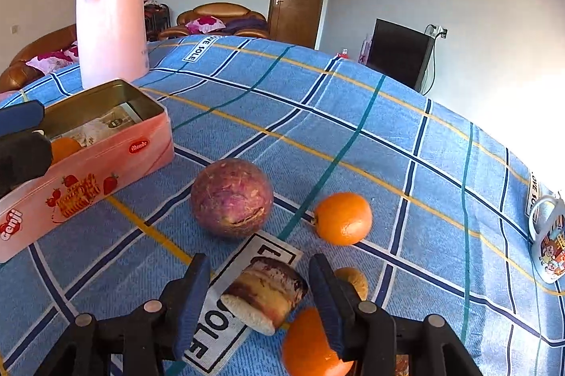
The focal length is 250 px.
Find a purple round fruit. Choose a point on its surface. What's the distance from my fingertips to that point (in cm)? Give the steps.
Where the fingertips would meet: at (260, 263), depth ~ 12.9 cm
Purple round fruit: at (232, 197), depth ~ 13.0 cm
Forward = object depth - fingertip depth = 13.0 - 12.9 = 0.1 cm
Right of the fingertips ~ -1.5 cm
Down from the fingertips ~ -3.6 cm
Distance = sqrt(forward**2 + right**2 + down**2) = sqrt(0.1**2 + (-1.5)**2 + (-3.6)**2) = 3.9 cm
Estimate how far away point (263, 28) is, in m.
2.864
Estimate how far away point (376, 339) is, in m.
0.057
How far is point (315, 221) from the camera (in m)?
0.157
